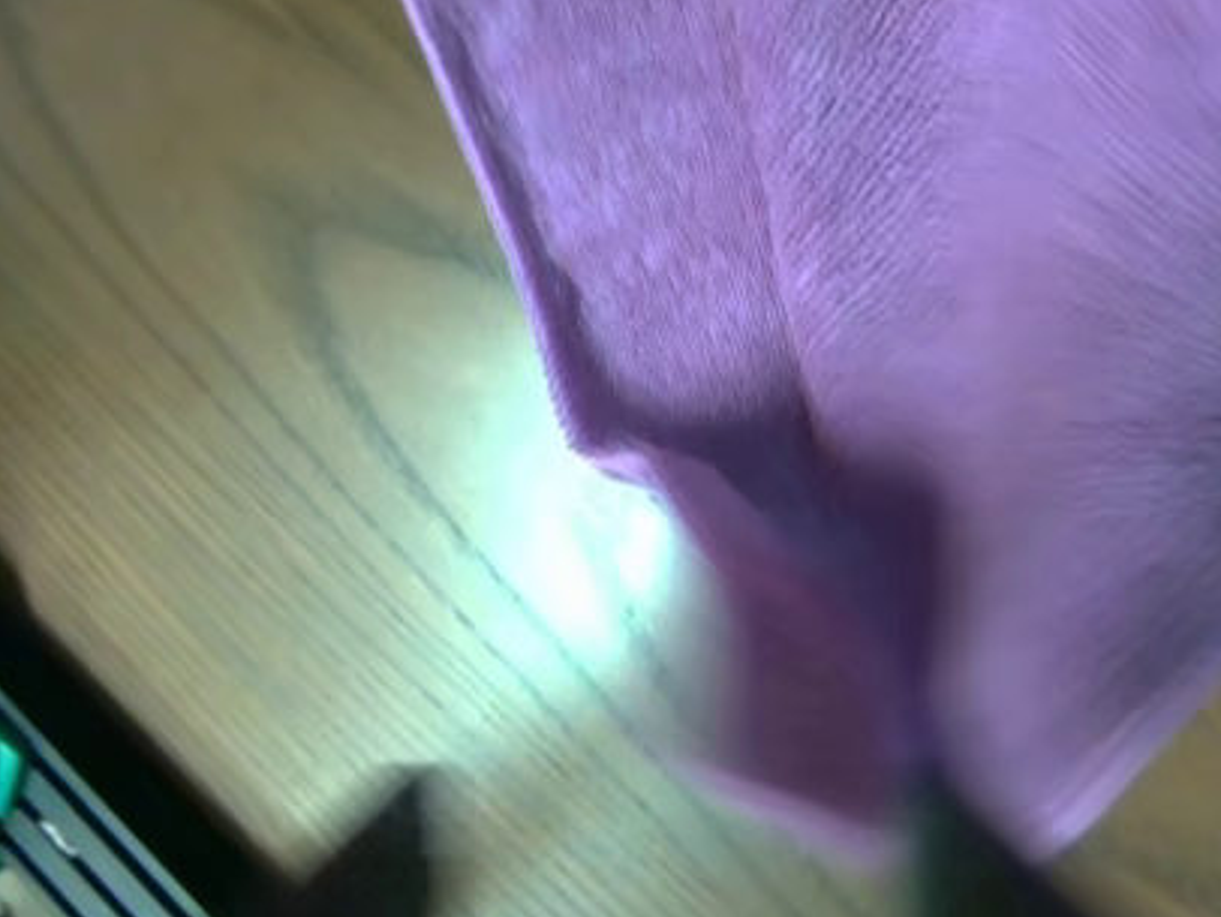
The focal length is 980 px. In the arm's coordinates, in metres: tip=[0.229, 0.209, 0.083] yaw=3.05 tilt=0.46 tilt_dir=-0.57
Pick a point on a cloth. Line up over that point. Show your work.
Cloth: pixel (1018, 236)
Where the gripper would land: (866, 566)
Offset right in the picture ≈ 0.022 m
Offset up in the picture ≈ 0.059 m
Picture right, in the arm's axes = (cos(yaw), sin(yaw)) = (cos(3.05), sin(3.05)) = (-0.996, 0.091)
Picture up, in the arm's axes = (-sin(yaw), cos(yaw)) = (-0.091, -0.996)
Move = offset right * picture right + offset up * picture up = 0.022 * (-0.996, 0.091) + 0.059 * (-0.091, -0.996) = (-0.027, -0.057) m
New position = tip + move = (0.229, 0.209) + (-0.027, -0.057) = (0.202, 0.152) m
Length of the move = sqrt((-0.027)^2 + (-0.057)^2) = 0.063 m
Lined up before the move (within 0.02 m)? 0.063 >= 0.02, so no
